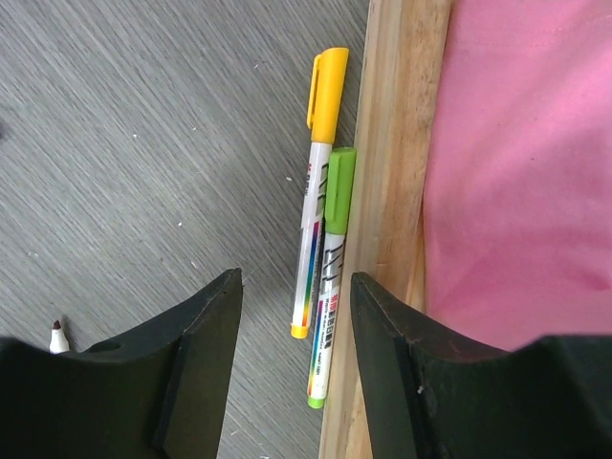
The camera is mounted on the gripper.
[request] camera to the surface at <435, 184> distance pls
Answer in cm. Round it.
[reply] 18
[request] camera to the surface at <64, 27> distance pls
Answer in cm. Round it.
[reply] 16
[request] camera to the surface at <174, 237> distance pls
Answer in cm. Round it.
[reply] 19
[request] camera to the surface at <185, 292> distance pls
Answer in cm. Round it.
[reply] 19
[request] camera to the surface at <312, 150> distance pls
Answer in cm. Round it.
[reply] 17
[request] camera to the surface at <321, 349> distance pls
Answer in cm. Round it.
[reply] 20
